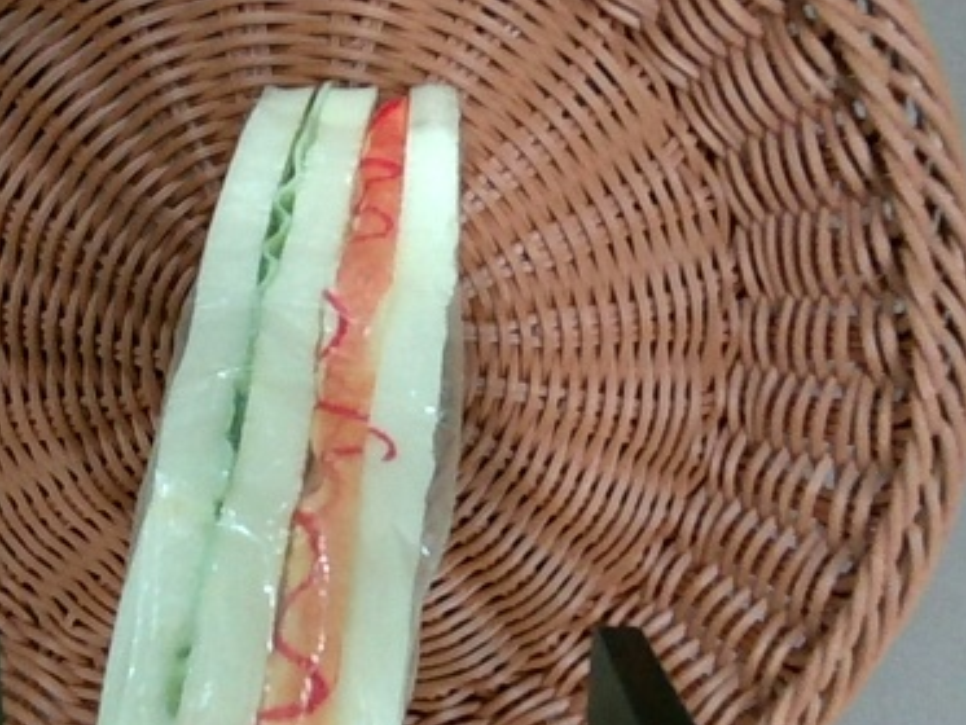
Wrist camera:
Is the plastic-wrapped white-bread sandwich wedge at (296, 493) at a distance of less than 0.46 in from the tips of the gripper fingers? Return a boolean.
False
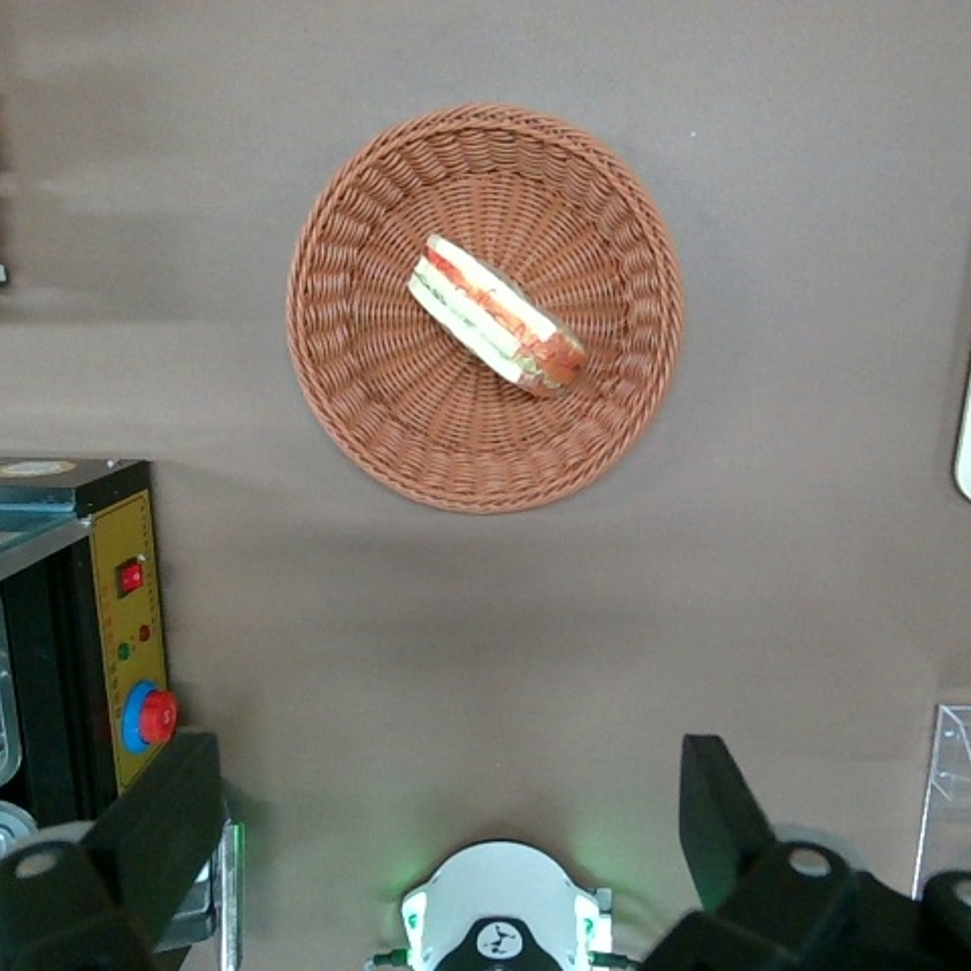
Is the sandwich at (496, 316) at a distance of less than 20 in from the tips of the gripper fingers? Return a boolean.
True
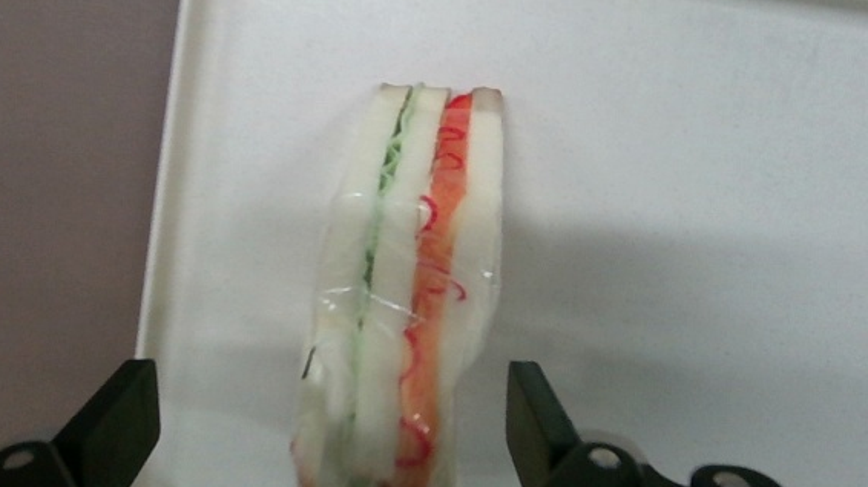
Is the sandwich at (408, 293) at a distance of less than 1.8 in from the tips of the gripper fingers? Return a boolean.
True
